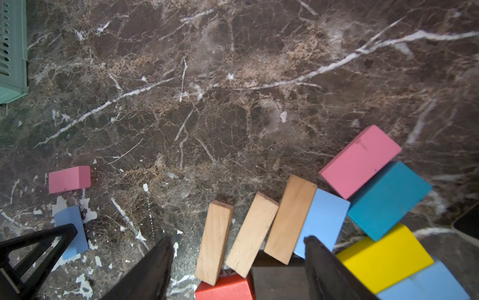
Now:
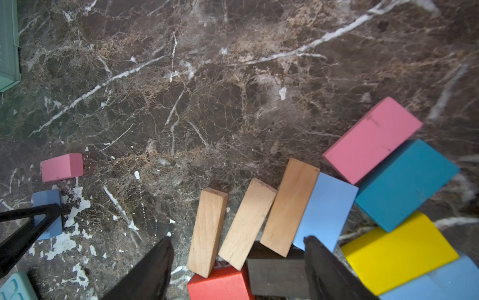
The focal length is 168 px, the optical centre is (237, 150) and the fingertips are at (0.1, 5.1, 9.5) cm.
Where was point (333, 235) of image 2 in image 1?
[330, 244]
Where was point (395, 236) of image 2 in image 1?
[381, 245]
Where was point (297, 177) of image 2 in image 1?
[297, 192]
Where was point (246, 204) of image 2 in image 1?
[251, 215]
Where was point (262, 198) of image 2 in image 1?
[265, 210]
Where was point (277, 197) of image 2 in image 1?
[279, 210]
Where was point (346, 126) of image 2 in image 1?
[338, 147]
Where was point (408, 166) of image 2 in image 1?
[391, 184]
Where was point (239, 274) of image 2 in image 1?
[245, 281]
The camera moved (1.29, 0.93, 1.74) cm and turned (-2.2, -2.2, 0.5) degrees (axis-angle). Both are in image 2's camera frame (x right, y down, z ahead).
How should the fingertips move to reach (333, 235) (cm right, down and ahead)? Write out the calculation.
Match in image 1: (330, 244)
Lens distortion: small
With the camera's turn undone = (330, 244) rotated by (2.2, 2.2, -0.5) degrees = (337, 237)
Parallax in x = 337 − 333 = 4 px, too small to triangulate
Estimated depth ≈ 13.3 cm
Right of the camera ≈ 7.6 cm
Down from the camera ≈ 6.3 cm
Offset = (right, down, depth) − fingertips = (7.6, 6.3, 13.3) − (0.1, 5.1, 9.5) = (7.5, 1.2, 3.8) cm
Between the fingers? no
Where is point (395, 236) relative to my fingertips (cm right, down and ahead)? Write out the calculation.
Match in image 1: (381, 245)
Lens distortion: small
With the camera's turn undone = (381, 245) rotated by (2.2, 2.2, -0.5) degrees = (390, 238)
Parallax in x = 390 − 395 = -5 px, too small to triangulate
Estimated depth ≈ 12.0 cm
Right of the camera ≈ 11.3 cm
Down from the camera ≈ 5.8 cm
Offset = (right, down, depth) − fingertips = (11.3, 5.8, 12.0) − (0.1, 5.1, 9.5) = (11.2, 0.7, 2.5) cm
Between the fingers? no
